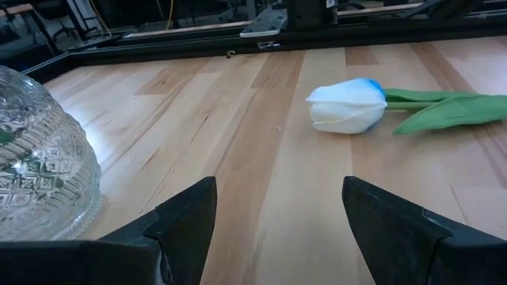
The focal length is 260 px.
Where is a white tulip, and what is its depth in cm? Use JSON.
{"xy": [347, 103], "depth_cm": 14.8}
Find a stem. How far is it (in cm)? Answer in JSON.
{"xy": [393, 105], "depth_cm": 17.0}
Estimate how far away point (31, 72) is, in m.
0.350
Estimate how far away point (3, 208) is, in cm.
9.6
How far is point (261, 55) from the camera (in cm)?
31.4
